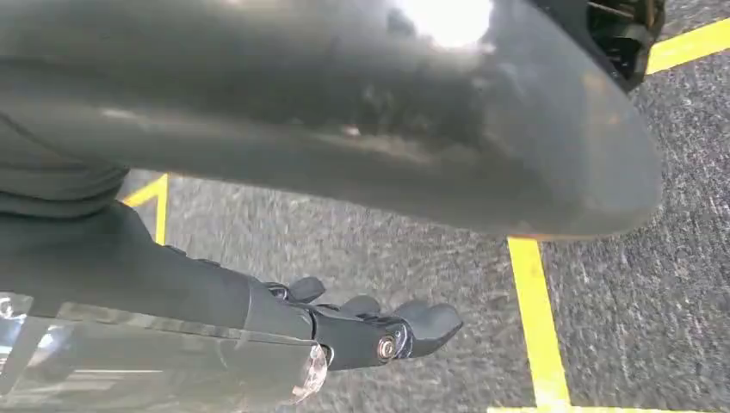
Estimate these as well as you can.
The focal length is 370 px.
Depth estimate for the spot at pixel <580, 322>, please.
Close to 48.4 centimetres.

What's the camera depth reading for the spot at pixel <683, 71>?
48.1 centimetres from the camera.

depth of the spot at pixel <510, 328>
Close to 52.5 centimetres.

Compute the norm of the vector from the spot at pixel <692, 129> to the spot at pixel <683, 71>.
Best guess: 8.0 centimetres.

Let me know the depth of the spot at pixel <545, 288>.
I'd say 51.2 centimetres.

